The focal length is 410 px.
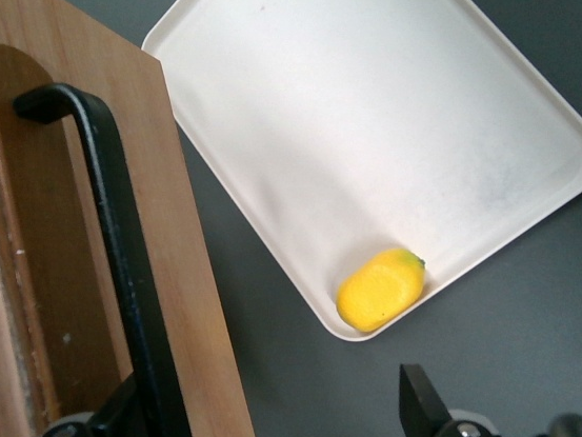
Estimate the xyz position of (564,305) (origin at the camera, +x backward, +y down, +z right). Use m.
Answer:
(-0.315, 0.070, 0.220)

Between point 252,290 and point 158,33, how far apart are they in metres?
0.288

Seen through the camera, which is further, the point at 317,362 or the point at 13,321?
the point at 317,362

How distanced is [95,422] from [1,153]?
0.091m

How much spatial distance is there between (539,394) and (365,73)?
312 mm

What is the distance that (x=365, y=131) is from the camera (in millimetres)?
368

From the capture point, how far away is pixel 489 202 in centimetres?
33.3

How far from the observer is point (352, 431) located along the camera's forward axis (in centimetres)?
37.5

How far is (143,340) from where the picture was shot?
0.119 m

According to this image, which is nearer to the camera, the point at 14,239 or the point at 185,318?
the point at 14,239

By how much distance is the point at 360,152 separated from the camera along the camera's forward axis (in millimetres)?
370

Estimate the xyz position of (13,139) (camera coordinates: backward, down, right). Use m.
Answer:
(-0.139, -0.027, -0.094)

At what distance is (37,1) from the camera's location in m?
0.170

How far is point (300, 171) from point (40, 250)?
0.904 ft

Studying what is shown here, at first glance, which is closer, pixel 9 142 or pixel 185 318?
pixel 9 142

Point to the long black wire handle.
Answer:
(124, 263)

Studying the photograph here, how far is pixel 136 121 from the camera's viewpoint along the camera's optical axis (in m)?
0.205

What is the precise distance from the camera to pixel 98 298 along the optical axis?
152mm
